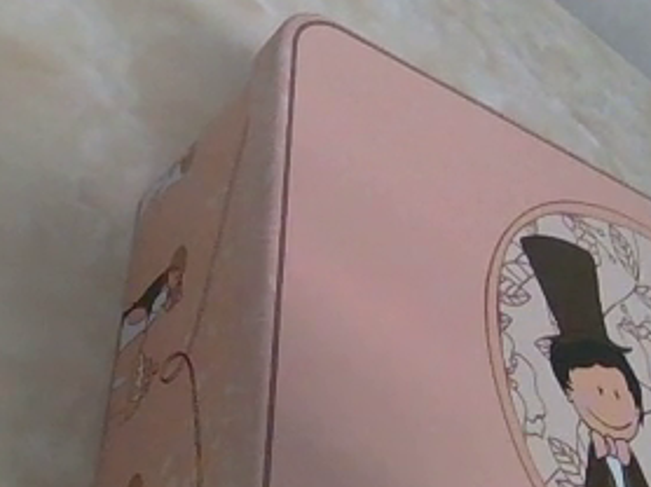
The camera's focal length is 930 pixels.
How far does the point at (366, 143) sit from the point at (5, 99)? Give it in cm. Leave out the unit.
11.9
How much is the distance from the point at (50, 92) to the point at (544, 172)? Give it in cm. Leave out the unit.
15.2
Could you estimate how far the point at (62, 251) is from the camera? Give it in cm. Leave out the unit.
26.3
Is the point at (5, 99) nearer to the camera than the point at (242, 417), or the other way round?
point at (242, 417)
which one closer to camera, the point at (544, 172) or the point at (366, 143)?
point at (366, 143)
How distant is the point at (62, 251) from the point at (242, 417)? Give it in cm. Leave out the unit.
11.0
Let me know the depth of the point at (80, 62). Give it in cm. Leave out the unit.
30.3
